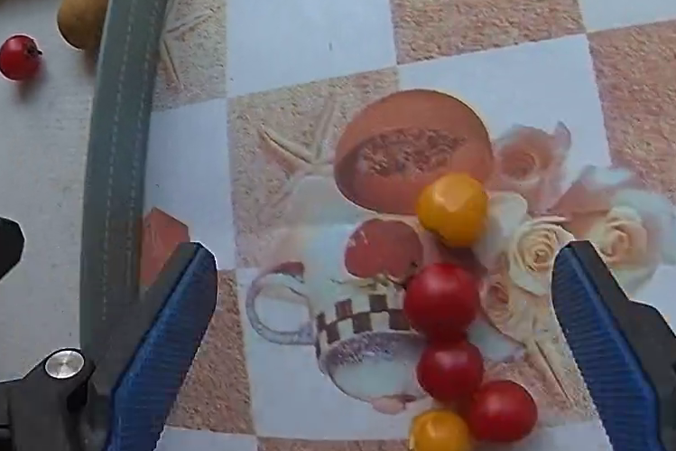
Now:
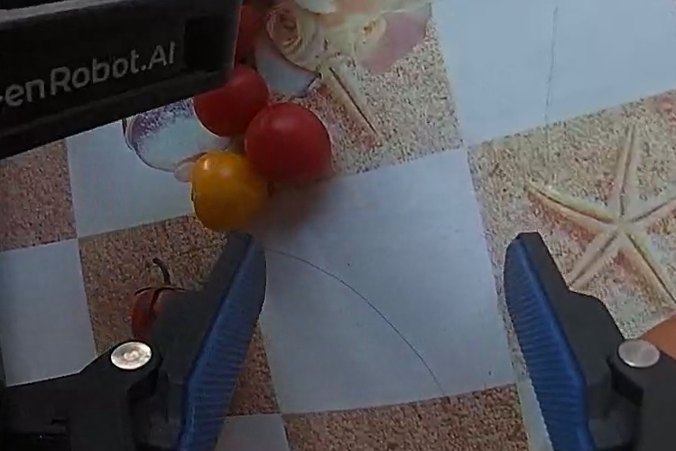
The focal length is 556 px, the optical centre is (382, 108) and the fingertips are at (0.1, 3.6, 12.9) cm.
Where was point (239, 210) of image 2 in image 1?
out of view
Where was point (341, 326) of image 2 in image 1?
out of view
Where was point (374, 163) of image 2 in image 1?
[561, 421]
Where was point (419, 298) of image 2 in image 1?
out of view
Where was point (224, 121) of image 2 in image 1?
[444, 390]
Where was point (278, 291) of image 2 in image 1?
out of view
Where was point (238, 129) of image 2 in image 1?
[456, 398]
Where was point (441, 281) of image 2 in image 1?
out of view
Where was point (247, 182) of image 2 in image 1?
[460, 442]
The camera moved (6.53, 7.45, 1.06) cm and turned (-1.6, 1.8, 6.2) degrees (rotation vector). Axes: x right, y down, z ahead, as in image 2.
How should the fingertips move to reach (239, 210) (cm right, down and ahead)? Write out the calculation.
Same point in image 1: out of view, so can't triangulate
Estimated depth ≈ 13.6 cm
Right of the camera = (x - centre x) * depth / focal length = (239 - 382) * 13.6 / 556 = -3.5 cm
Down from the camera = (y - centre y) * depth / focal length = (210 - 108) * 13.6 / 556 = 2.5 cm
Offset = (right, down, depth) - fingertips = (-3.5, 2.5, 13.6) - (0.1, 3.6, 12.9) = (-3.6, -1.1, 0.7) cm
Between the fingers? maybe
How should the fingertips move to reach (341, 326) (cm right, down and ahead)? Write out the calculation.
Same point in image 1: out of view, so can't triangulate
Estimated depth ≈ 13.9 cm
Right of the camera ≈ -1.1 cm
Down from the camera ≈ 5.8 cm
Offset = (right, down, depth) - fingertips = (-1.1, 5.8, 13.9) - (0.1, 3.6, 12.9) = (-1.2, 2.2, 1.0) cm
Between the fingers? no
